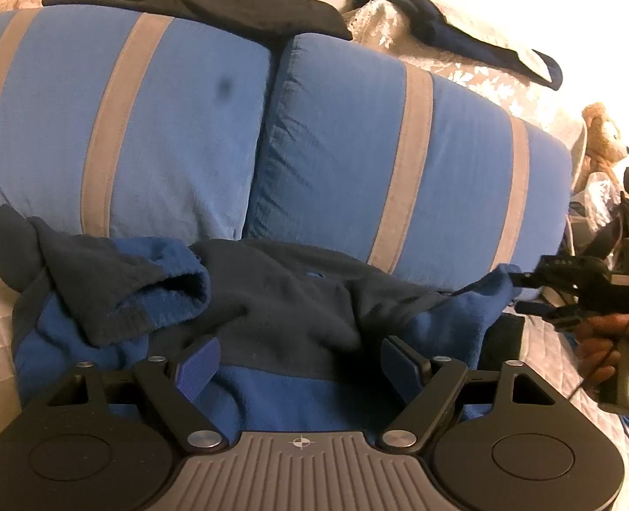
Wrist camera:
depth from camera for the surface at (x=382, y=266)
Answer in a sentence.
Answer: It's about 0.446 m away.
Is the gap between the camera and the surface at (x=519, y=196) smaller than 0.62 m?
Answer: yes
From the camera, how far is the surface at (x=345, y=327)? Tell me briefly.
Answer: Close to 0.278 m.
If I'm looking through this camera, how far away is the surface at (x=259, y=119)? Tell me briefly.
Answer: Depth: 0.389 m.
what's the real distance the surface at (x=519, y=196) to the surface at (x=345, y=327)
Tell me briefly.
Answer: Just about 0.400 m.
